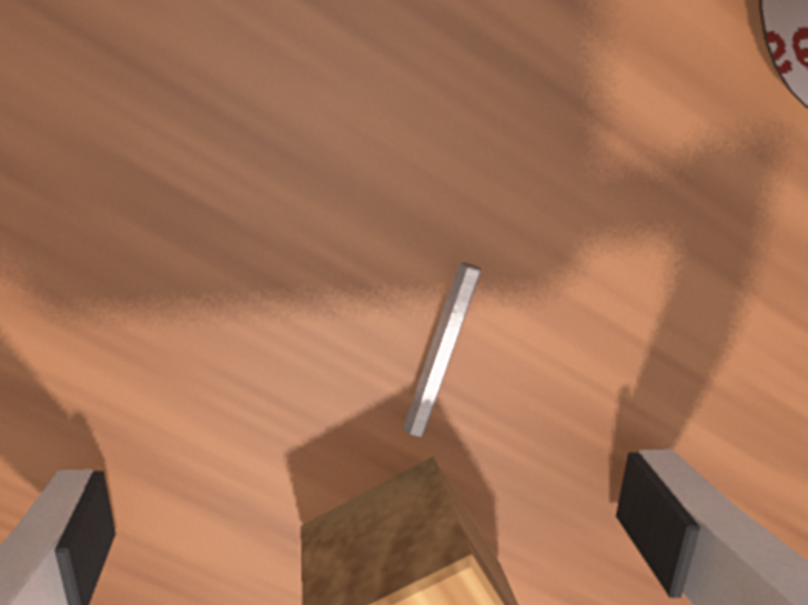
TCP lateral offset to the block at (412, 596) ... 4 millimetres to the right
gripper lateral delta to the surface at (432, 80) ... 9 millimetres to the right
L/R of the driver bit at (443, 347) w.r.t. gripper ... Right
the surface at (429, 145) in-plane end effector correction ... 9 millimetres to the right / 66 millimetres up
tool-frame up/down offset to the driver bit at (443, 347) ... 32 millimetres up
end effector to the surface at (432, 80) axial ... 7 millimetres
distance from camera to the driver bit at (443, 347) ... 116 millimetres
